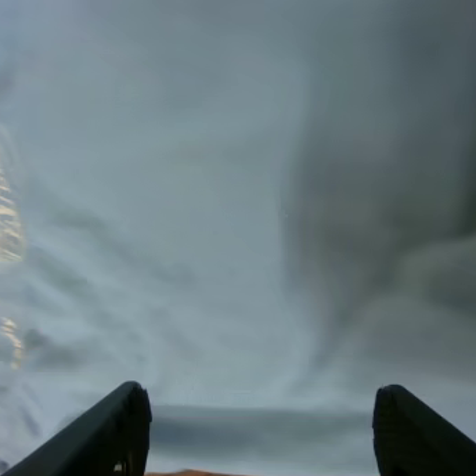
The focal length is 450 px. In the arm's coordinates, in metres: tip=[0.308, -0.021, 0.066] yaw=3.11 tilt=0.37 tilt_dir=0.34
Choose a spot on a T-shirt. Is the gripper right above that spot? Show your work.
T-shirt: pixel (271, 204)
Spot straight below the gripper: (335, 235)
Offset right in the picture ~ -0.023 m
Offset up in the picture ~ 0.008 m
Picture right, in the arm's axes = (cos(yaw), sin(yaw)) = (cos(3.11), sin(3.11)) = (-1.000, 0.032)
Picture up, in the arm's axes = (-sin(yaw), cos(yaw)) = (-0.032, -1.000)
Move = offset right * picture right + offset up * picture up = -0.023 * (-1.000, 0.032) + 0.008 * (-0.032, -1.000) = (0.023, -0.009) m
New position = tip + move = (0.308, -0.021) + (0.023, -0.009) = (0.331, -0.030) m
Length of the move = sqrt(0.023**2 + (-0.009)**2) = 0.025 m
Lined up (within 0.02 m)? 0.025 >= 0.02, so no
